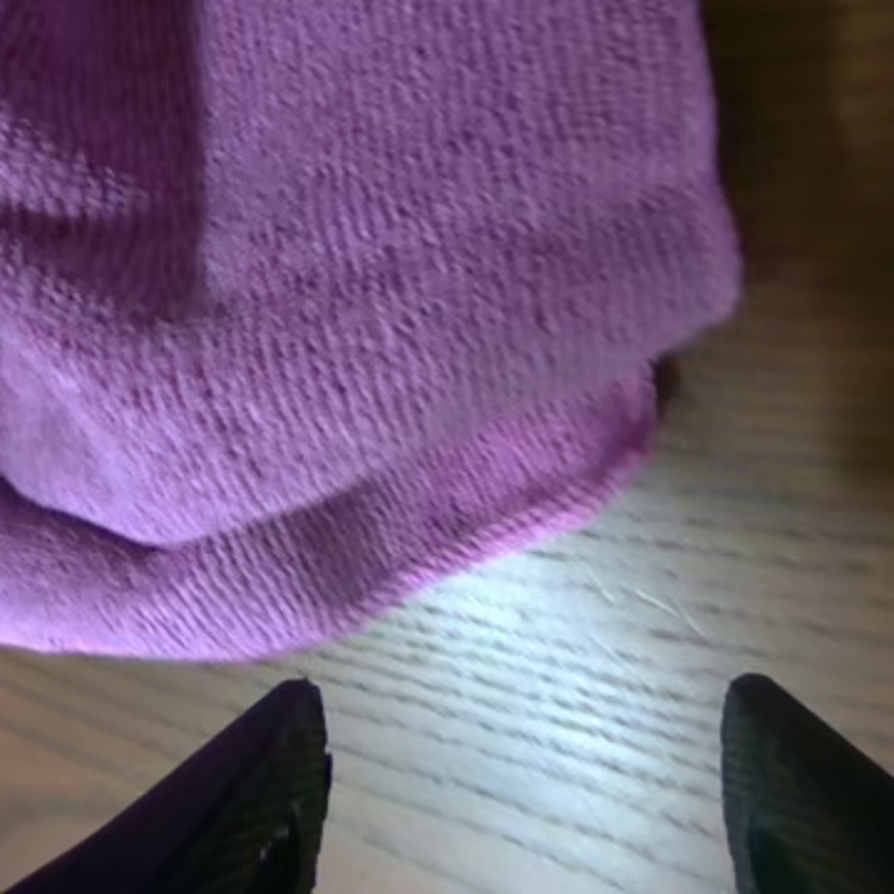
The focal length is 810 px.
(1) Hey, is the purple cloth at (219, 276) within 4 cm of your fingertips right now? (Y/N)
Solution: N
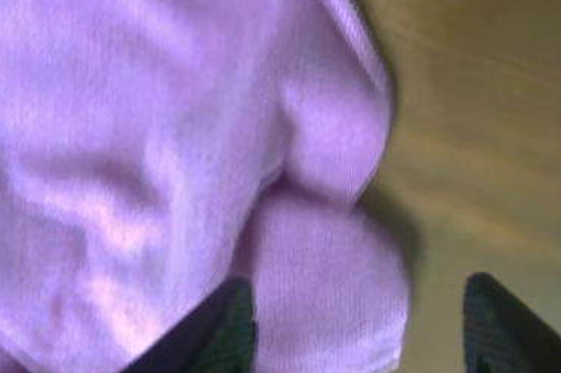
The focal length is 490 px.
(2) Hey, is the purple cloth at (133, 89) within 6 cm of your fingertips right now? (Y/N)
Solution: N
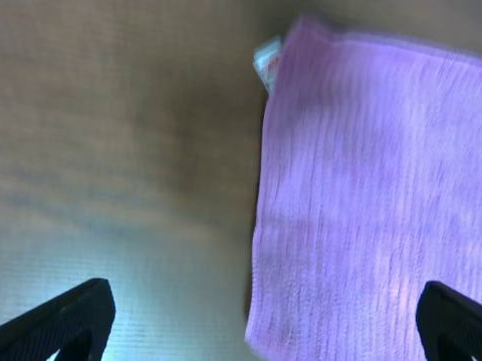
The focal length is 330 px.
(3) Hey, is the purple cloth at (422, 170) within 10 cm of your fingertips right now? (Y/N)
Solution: N
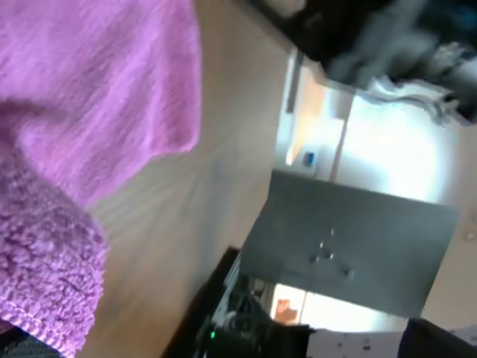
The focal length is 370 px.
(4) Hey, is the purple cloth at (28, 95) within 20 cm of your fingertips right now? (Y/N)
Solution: Y
